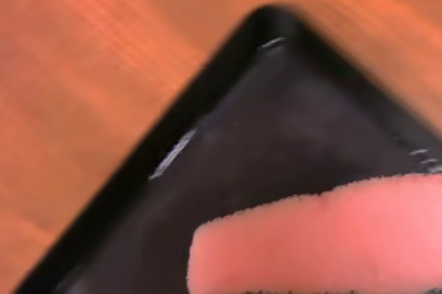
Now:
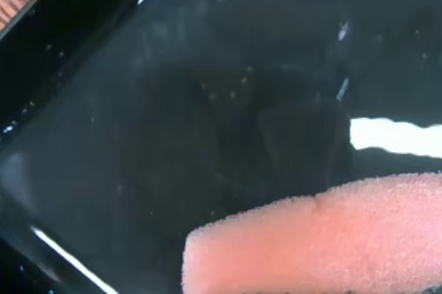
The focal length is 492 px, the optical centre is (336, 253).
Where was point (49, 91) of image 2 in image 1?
[98, 245]
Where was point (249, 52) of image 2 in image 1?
[197, 211]
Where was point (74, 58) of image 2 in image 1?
[111, 227]
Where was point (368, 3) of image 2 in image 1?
[253, 179]
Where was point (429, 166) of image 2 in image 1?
hidden
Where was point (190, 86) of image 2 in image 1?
[168, 233]
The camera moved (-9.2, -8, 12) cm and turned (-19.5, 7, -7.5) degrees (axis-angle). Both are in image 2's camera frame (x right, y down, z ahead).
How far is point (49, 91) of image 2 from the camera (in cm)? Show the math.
In image 1: (98, 245)
Lens distortion: small
Corrected for the turn = (98, 245) rotated by (19.5, -7, 7.5) degrees = (10, 21)
Parallax in y = 21 - 91 = -70 px
Pixels from centre = 21 - 253 = -232 px
Depth = (focal length * move down - pixels from centre * move ahead) / parallax = (492 * (-8) - (-232) * 12) / (-70) = (-3936 - (-2784)) / (-70) = -1152 / (-70) = 16.5 cm
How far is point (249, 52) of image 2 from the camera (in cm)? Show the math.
In image 1: (197, 211)
Lens distortion: small
Corrected for the turn = (197, 211) rotated by (19.5, -7, 7.5) degrees = (130, -2)
Parallax in x = 130 - 249 = -119 px
Pixels from centre = 130 - 336 = -206 px
Depth = (focal length * move right - pixels from centre * move ahead) / parallax = (492 * (-9.2) - (-206) * 12) / (-119) = (-4526.4 - (-2472)) / (-119) = -2054.4 / (-119) = 17.3 cm
